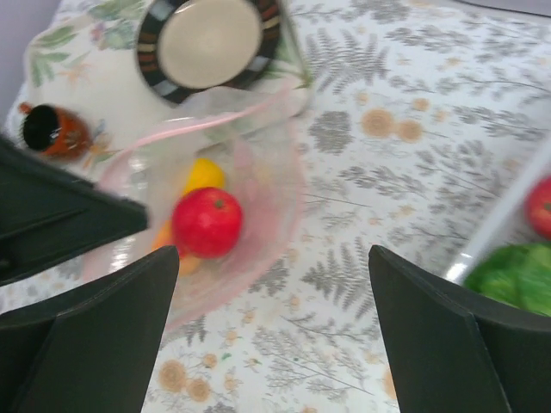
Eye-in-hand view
Work out how far the point at <451, 366> is from the camera's viewpoint. I need it in millimetres. Just the number. -> 79
Work out how far the point at <330, 225> is from the point at <451, 366>. I need it in millimetres. Just the number. -> 353
How long would a straight line from the point at <151, 272> to the point at <504, 107> be? I need it in millimetres. Just the number. -> 457
checking depth order, the point at <151, 272> or the point at <332, 213> nearer the camera? -> point at <151, 272>
